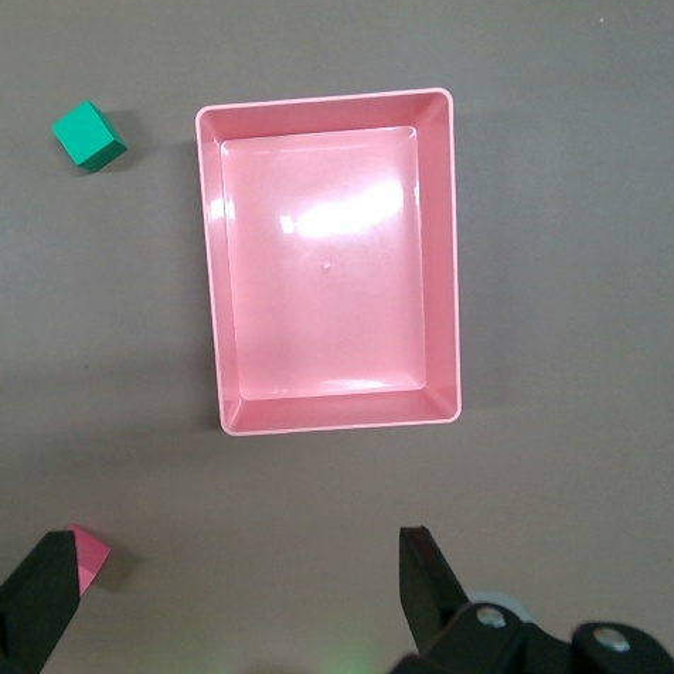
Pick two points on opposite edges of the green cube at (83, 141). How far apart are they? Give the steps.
Physical size ≈ 5.2 cm
Opposite edges: (69, 152), (108, 123)
Apparent size = √((108 − 69)² + (152 − 123)²) = 49 px
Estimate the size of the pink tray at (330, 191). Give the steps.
Physical size ≈ 32.0 cm
Opposite edges: (323, 97), (345, 427)
Apparent size = √((345 − 323)² + (427 − 97)²) = 331 px
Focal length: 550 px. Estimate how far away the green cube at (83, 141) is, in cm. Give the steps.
Depth = focal length × physical size ÷ apparent size = 550 × 5.2 ÷ 49 = 58.4 cm
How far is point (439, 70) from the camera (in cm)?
58.8
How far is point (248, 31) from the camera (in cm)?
58.9
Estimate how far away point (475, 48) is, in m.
0.58
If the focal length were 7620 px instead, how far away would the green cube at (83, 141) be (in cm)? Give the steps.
Depth = focal length × physical size ÷ apparent size = 7620 × 5.2 ÷ 49 = 808.7 cm
